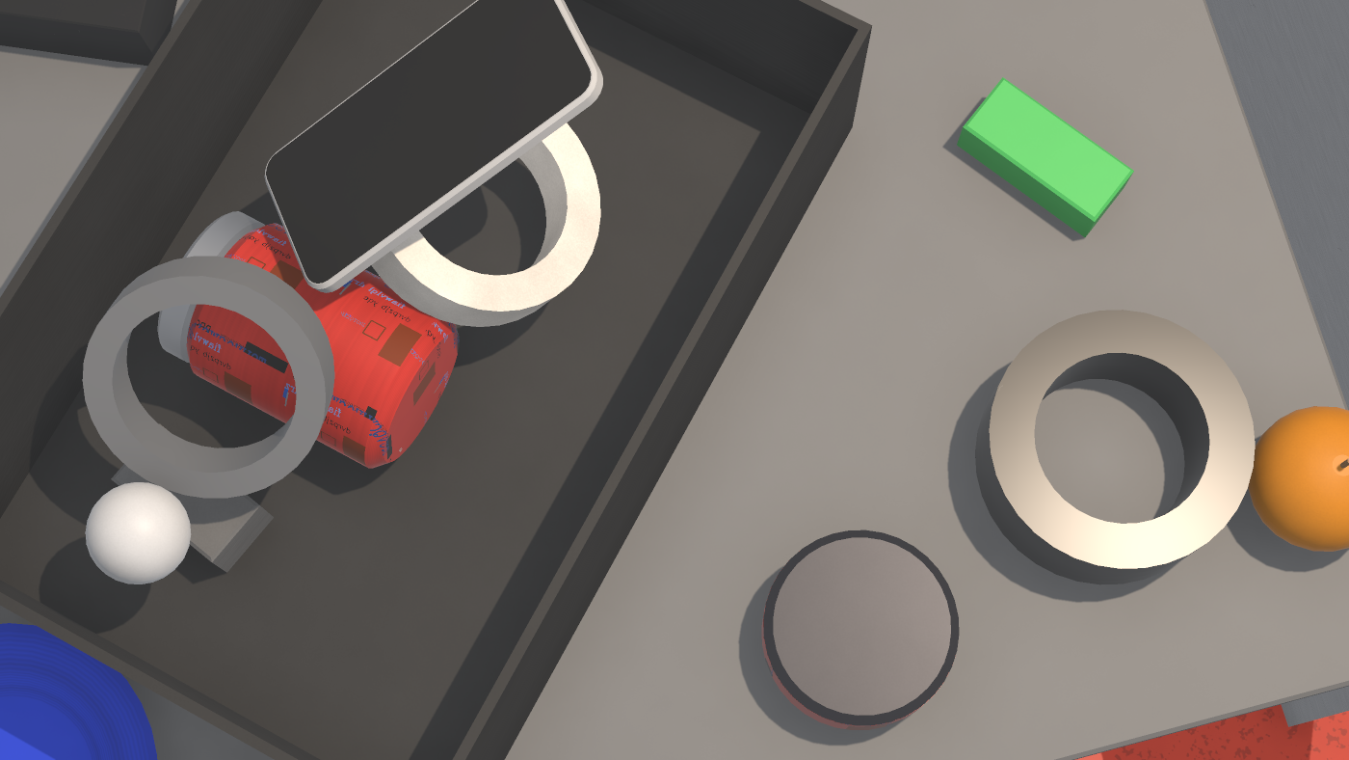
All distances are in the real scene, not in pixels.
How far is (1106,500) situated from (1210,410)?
68 millimetres

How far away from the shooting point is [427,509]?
0.94 m

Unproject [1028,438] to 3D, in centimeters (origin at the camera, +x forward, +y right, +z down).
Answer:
(89.8, 15.4, 2.5)

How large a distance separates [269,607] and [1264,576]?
44.9cm

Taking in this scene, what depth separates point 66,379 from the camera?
934 mm

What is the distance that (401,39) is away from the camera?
995mm

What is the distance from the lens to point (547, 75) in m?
0.83

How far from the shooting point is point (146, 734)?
90.5 centimetres

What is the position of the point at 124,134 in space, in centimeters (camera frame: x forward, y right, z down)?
(86.8, -23.1, -10.3)

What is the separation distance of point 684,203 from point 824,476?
145mm

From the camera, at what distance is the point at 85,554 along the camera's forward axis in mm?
937

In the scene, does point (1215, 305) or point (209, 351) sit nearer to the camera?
point (209, 351)

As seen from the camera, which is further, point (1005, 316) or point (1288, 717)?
point (1288, 717)

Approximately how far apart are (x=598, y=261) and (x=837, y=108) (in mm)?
142

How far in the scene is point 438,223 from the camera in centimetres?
97.2

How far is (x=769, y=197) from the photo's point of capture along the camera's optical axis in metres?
0.85

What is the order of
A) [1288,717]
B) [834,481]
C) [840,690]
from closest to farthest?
1. [840,690]
2. [834,481]
3. [1288,717]
